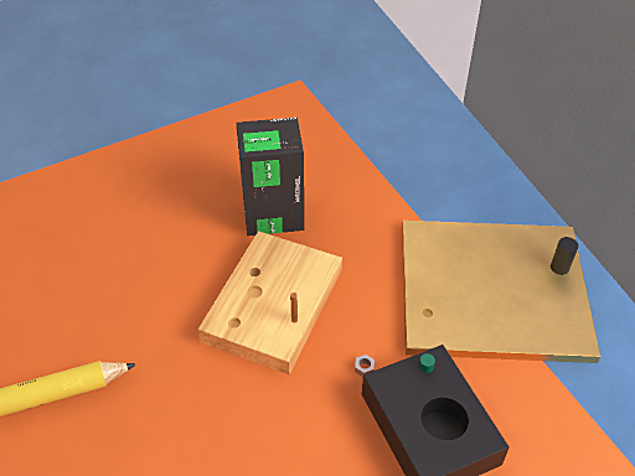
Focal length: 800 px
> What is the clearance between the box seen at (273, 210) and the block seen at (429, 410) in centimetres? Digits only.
15.0
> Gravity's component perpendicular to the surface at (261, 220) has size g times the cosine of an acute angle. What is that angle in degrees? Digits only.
90
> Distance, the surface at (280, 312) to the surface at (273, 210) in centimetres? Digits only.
9.0
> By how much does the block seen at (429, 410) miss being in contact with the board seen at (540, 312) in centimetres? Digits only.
0.6
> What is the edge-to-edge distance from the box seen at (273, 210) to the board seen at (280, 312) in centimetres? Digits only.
1.0
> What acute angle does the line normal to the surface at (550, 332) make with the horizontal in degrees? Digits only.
90
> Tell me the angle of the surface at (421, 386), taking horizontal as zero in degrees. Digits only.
0
